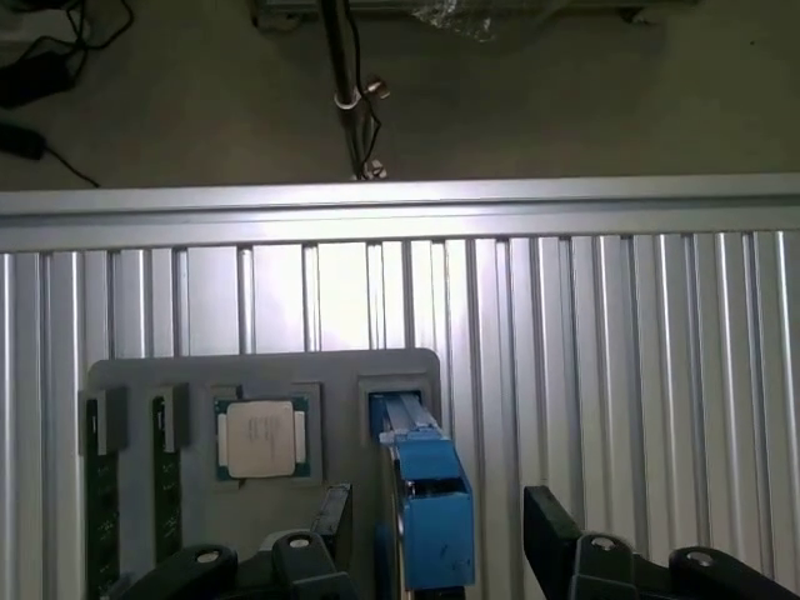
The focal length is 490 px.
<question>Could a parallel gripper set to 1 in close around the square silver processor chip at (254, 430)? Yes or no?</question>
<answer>no</answer>
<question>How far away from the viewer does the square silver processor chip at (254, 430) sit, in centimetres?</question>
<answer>27.0</answer>
